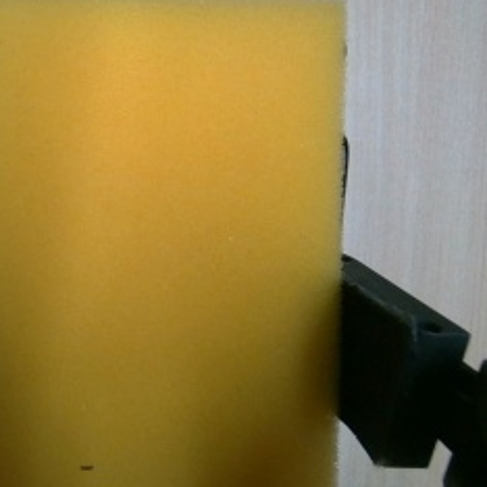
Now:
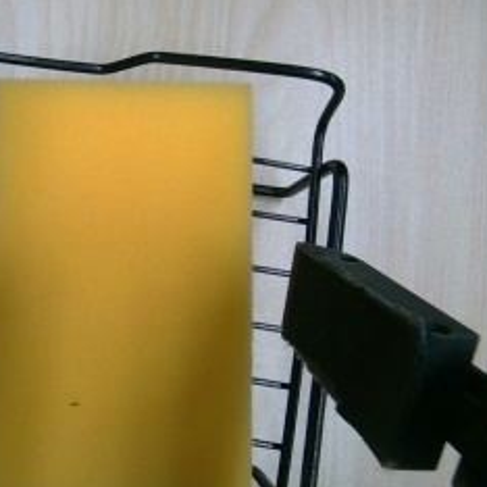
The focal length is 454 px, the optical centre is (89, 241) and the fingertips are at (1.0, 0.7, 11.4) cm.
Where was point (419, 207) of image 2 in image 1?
[416, 206]
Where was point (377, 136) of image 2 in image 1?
[376, 124]
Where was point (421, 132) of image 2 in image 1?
[419, 123]
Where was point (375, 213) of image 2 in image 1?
[371, 210]
